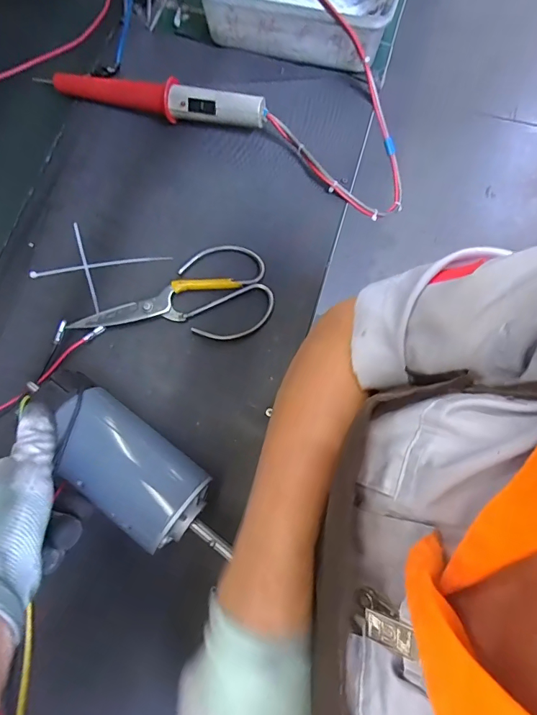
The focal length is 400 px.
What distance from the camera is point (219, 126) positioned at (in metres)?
0.465

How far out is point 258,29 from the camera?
482 mm

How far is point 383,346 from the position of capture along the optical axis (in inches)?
10.17

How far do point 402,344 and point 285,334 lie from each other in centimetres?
17.7

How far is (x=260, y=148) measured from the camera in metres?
0.465

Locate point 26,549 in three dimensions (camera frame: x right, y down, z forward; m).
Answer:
(-0.141, 0.112, 0.235)

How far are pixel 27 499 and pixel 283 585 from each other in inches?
6.33

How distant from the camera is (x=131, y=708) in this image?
0.340 m

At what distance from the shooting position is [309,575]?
0.219m

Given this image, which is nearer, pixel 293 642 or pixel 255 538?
pixel 293 642

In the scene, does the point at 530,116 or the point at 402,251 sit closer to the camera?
the point at 402,251

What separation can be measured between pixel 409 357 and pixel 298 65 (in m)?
0.458

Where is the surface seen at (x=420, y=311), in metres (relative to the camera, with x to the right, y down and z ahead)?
(0.092, -0.028, 0.243)

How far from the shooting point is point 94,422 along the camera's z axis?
0.328 meters

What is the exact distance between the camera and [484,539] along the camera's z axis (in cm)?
15.2

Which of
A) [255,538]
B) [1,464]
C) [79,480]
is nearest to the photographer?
[255,538]

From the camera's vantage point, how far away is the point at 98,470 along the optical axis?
0.314 meters

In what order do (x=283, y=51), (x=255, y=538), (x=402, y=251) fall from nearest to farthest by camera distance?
1. (x=255, y=538)
2. (x=283, y=51)
3. (x=402, y=251)

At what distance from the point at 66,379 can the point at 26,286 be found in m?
0.153

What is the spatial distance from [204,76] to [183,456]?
47.4 cm

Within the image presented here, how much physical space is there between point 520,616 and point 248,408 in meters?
0.272

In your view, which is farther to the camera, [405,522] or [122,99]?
[122,99]

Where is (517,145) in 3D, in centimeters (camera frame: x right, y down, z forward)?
(87.2, -74.3, 141.2)
